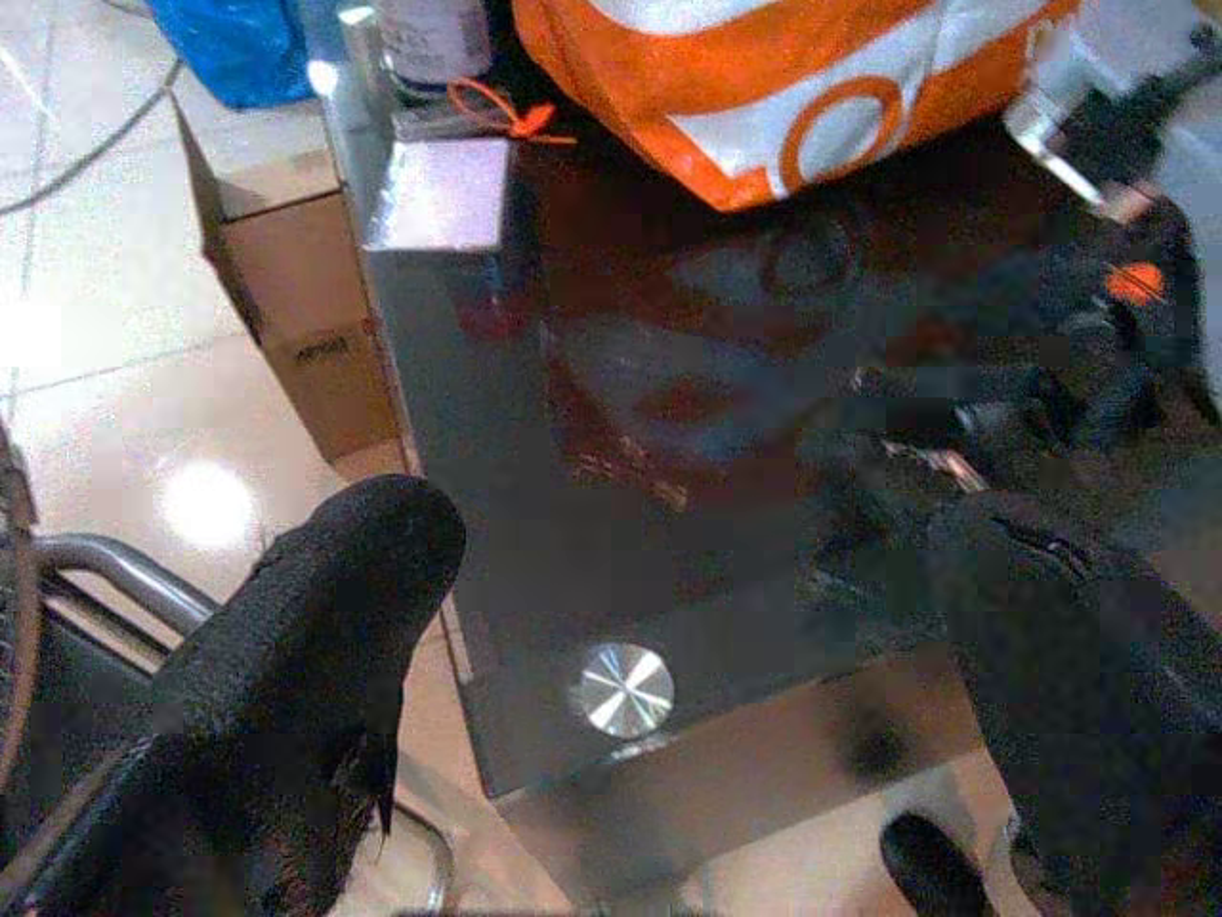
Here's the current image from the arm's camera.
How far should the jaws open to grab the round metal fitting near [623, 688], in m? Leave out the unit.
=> 0.031
